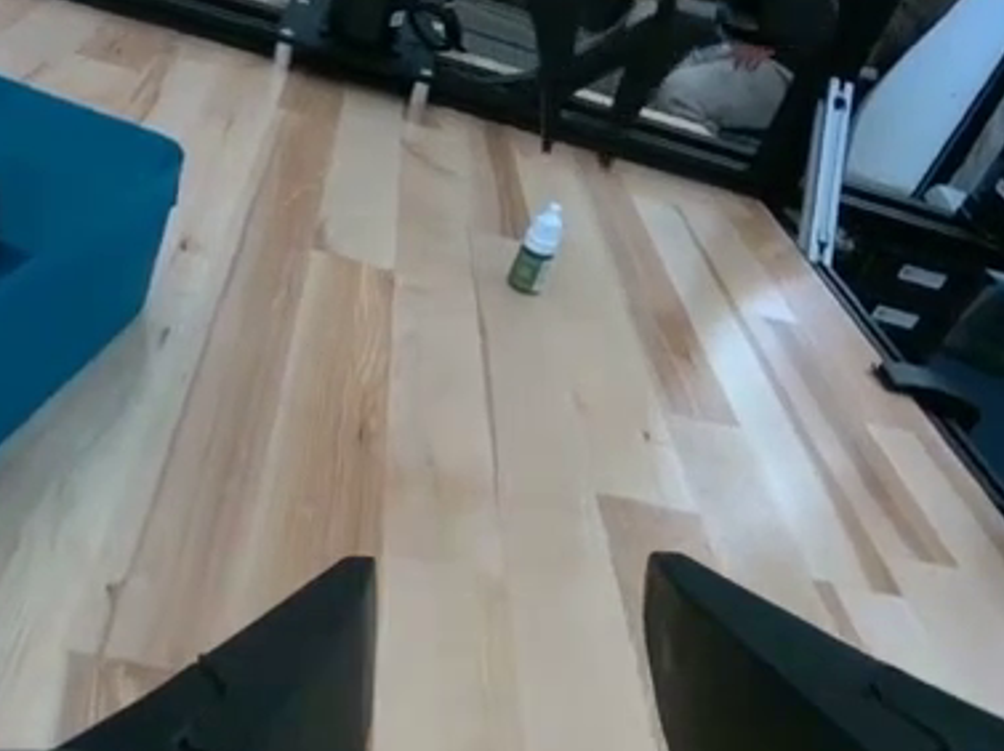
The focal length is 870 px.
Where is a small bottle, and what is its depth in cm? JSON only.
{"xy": [525, 278], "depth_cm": 47.0}
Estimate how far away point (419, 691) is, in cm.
25.4
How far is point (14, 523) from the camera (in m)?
0.257
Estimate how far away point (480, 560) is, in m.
0.303
